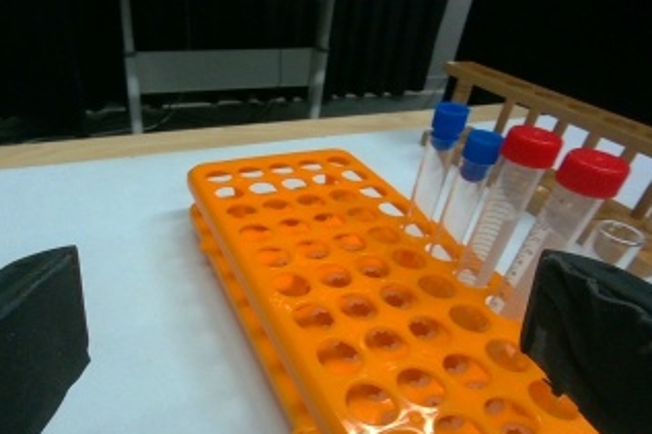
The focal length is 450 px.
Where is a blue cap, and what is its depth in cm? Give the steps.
Position in the image: (484, 145)
Edges: (473, 179), (487, 132)
Size in the image = √((487 - 473)² + (179 - 132)²) = 49 px
True size ≈ 2.1 cm
Depth = focal length × true size / size in the image = 450 × 2.1 / 49 = 19.3 cm
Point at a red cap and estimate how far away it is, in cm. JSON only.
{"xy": [593, 171], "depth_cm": 15.5}
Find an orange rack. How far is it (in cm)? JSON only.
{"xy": [426, 412], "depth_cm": 15.8}
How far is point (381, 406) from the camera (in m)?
0.162
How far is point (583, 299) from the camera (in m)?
0.073
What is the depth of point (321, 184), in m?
0.294
